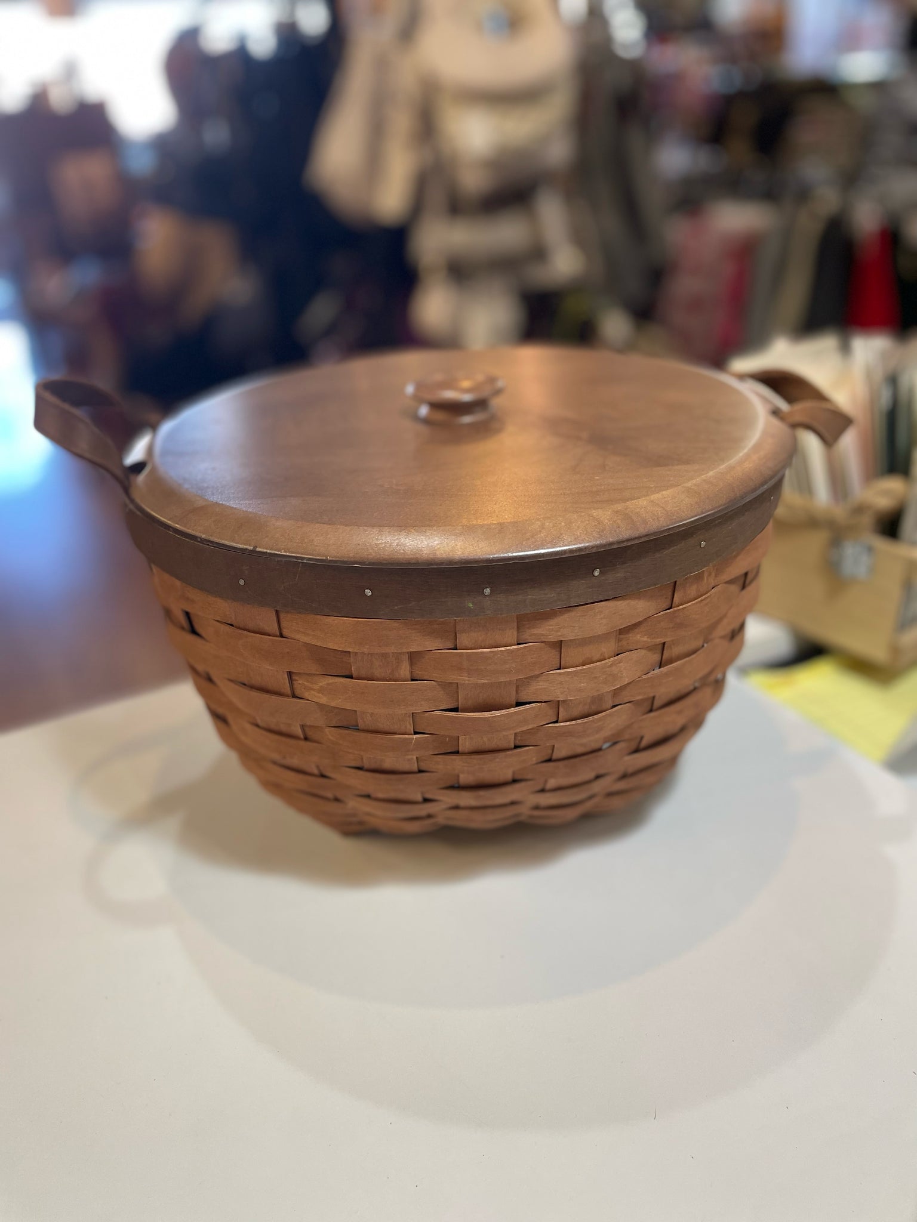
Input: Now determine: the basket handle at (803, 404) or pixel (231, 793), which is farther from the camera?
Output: pixel (231, 793)
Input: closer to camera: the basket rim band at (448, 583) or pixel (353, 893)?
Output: the basket rim band at (448, 583)
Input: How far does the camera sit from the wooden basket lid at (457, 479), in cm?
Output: 67.2 cm
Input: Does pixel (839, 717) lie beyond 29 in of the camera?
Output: yep
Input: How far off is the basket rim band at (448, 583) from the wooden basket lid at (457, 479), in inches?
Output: 3.3 in
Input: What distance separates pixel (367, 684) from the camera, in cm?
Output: 63.8 cm
